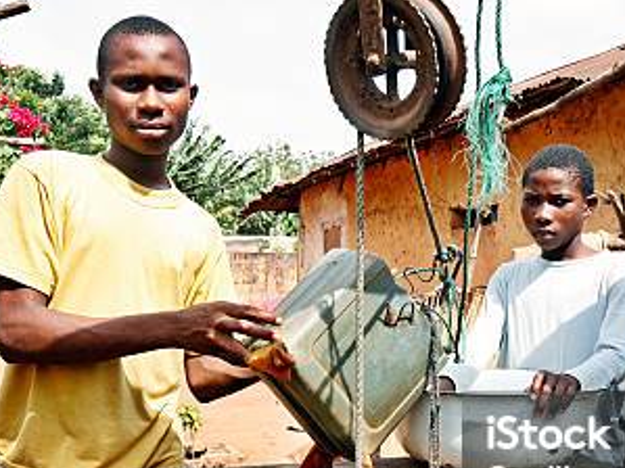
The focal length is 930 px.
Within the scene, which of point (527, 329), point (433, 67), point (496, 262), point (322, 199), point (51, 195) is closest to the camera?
point (433, 67)

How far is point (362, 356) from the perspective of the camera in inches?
74.5

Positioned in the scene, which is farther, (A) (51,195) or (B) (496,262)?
(B) (496,262)

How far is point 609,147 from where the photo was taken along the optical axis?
7.18m

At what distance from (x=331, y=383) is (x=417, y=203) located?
8.37 metres

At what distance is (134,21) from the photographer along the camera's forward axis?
2.20 metres

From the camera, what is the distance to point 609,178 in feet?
23.6

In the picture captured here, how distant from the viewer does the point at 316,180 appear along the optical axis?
42.8 feet

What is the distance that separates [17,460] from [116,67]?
0.93 meters

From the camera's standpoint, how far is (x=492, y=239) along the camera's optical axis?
347 inches

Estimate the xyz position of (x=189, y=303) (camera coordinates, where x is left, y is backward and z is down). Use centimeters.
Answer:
(29, -224, 17)

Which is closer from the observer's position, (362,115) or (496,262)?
(362,115)

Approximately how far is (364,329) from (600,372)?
73 cm

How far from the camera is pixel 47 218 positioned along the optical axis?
2.05 meters

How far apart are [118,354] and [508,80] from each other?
108 centimetres

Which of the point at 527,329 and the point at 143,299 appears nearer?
the point at 143,299

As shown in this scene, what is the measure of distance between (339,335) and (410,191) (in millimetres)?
8553

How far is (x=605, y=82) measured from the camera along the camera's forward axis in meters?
5.89

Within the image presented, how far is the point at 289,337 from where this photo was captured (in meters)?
1.87

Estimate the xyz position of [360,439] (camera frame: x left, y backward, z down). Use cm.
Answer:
(-10, -191, 43)

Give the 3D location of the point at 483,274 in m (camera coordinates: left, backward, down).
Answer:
(-1.63, -8.82, 0.39)

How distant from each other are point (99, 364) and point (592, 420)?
4.07 ft

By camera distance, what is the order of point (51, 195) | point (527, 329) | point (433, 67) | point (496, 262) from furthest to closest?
point (496, 262) > point (527, 329) > point (51, 195) > point (433, 67)
